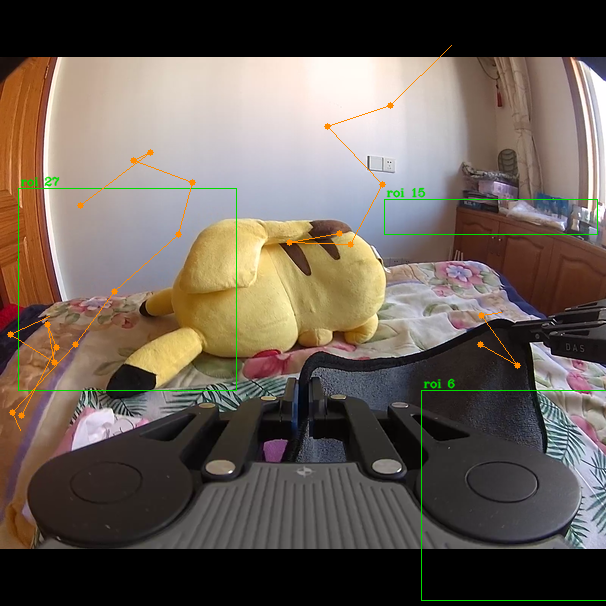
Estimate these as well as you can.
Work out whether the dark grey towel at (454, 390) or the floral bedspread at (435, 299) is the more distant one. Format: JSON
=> {"value": "floral bedspread"}
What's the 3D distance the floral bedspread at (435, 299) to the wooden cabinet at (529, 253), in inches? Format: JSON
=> {"value_in": 36.0}
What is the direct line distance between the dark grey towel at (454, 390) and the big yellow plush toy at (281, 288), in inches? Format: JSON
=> {"value_in": 12.5}
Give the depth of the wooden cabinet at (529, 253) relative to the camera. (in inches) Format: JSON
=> {"value_in": 42.0}
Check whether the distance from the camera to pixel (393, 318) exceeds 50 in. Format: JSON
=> {"value": false}
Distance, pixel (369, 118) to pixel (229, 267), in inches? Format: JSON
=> {"value_in": 55.7}
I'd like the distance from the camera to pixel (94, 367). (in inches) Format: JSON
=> {"value_in": 15.3}
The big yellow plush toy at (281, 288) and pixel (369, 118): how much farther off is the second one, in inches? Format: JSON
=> {"value_in": 30.8}
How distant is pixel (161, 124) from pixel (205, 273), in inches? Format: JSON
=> {"value_in": 50.3}
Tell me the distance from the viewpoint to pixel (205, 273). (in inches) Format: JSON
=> {"value_in": 14.9}
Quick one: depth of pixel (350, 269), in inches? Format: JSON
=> {"value_in": 18.7}
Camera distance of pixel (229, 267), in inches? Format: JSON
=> {"value_in": 15.4}
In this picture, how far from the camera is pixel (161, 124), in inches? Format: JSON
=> {"value_in": 40.7}
